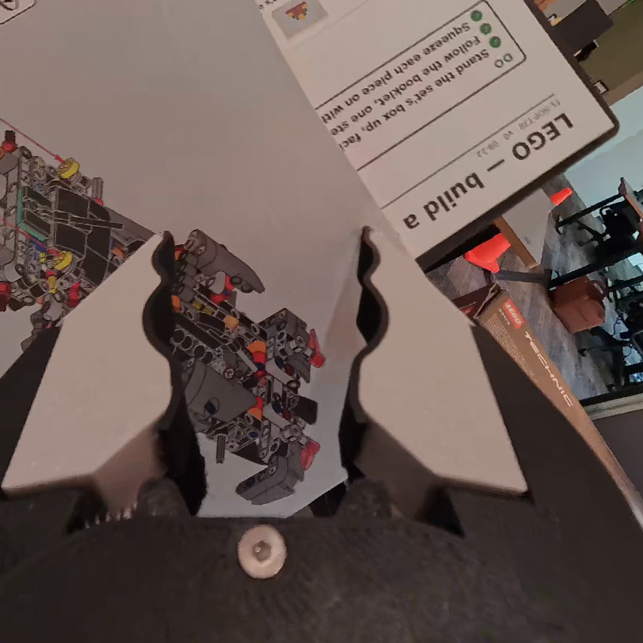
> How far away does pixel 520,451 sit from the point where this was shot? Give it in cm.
Approx. 7.4 cm.
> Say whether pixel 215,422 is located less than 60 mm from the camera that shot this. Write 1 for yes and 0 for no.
0
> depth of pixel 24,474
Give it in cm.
Approx. 5.9 cm.
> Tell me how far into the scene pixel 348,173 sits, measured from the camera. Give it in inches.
Approx. 5.8 in.
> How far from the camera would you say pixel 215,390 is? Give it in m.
Approx. 0.153 m.
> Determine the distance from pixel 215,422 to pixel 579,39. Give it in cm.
Approx. 432.4 cm.
